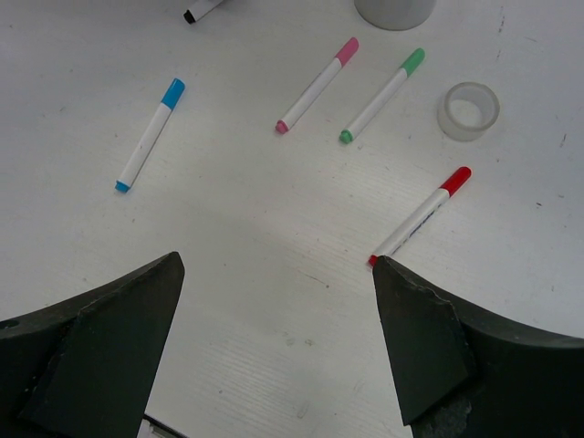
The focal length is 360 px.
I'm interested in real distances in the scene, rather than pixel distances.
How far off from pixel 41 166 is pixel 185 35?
0.196 m

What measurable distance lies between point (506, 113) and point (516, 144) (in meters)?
0.032

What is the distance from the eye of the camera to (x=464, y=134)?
1.050 ft

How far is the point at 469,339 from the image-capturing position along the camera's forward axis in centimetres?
7.2

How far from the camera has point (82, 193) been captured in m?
0.333

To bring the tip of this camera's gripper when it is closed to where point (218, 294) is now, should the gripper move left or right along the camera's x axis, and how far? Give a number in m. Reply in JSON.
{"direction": "left", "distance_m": 0.057}

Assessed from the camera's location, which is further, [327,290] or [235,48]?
[235,48]

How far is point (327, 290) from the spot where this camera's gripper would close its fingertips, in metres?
0.162

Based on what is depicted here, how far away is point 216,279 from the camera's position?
0.309m

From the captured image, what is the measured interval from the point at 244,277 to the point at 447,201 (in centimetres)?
19.1

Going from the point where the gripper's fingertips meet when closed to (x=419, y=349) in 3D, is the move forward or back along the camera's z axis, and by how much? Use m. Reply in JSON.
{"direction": "back", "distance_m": 0.051}

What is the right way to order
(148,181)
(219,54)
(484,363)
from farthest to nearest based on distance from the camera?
(219,54), (148,181), (484,363)

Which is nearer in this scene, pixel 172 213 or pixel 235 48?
pixel 172 213

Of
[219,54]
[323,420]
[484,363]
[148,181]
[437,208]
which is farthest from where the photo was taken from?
[219,54]

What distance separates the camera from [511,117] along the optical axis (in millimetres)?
334

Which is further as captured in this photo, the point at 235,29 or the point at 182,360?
the point at 235,29

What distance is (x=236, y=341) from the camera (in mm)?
296

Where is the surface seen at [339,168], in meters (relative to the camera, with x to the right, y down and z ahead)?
(0.044, -0.052, 0.329)

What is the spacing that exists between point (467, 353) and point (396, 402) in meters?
0.241

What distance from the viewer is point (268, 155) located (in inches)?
13.17

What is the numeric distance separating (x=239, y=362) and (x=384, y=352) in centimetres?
11.9

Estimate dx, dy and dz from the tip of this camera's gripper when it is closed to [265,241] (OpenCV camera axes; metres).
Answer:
(-0.017, -0.002, 0.166)

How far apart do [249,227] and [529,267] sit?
0.243 meters

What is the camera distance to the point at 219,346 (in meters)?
0.296

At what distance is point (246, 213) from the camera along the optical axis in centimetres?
32.2

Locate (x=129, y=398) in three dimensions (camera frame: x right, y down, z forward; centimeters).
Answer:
(-4.7, 5.1, 10.3)

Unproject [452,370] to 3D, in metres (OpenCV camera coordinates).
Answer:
(0.036, 0.032, 0.079)
